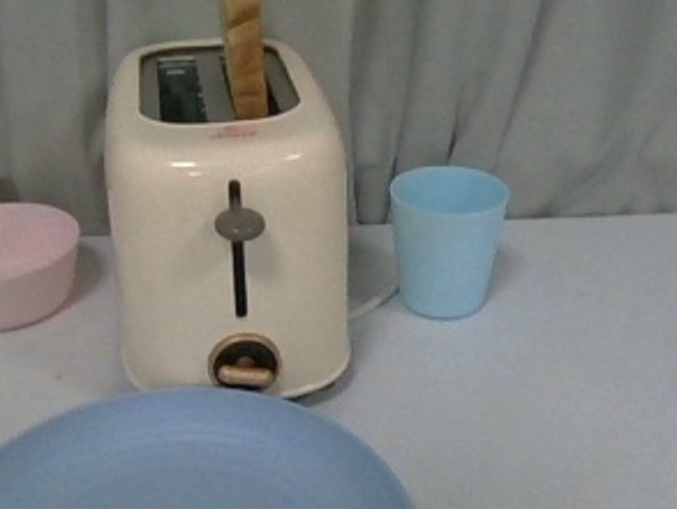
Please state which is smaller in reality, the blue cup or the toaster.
The blue cup.
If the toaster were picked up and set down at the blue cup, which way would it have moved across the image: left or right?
Right.
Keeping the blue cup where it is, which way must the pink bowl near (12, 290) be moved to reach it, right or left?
Right.
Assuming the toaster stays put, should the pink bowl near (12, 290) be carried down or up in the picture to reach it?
Up.
